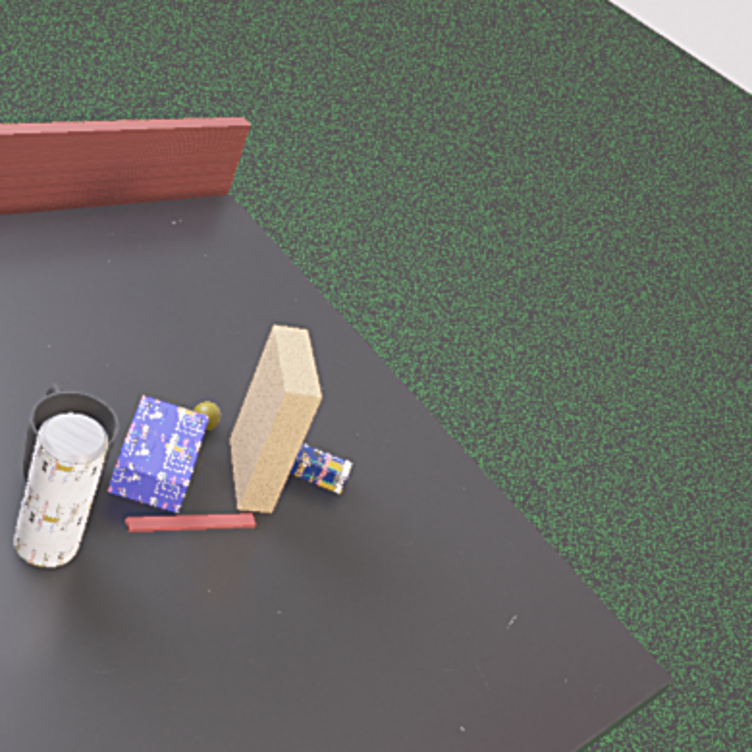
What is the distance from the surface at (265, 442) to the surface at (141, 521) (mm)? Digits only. 131
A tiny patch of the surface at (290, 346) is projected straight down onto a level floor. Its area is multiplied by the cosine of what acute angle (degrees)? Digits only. 0
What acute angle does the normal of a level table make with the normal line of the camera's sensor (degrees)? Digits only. 54
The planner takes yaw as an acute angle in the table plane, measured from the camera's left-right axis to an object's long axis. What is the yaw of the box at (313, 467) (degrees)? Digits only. 10
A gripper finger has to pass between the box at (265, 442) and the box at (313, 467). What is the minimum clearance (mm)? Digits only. 10
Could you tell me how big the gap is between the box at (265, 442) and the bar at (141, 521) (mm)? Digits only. 7
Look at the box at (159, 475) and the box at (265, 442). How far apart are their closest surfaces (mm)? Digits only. 33
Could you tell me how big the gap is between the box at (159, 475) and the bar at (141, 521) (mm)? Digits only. 7
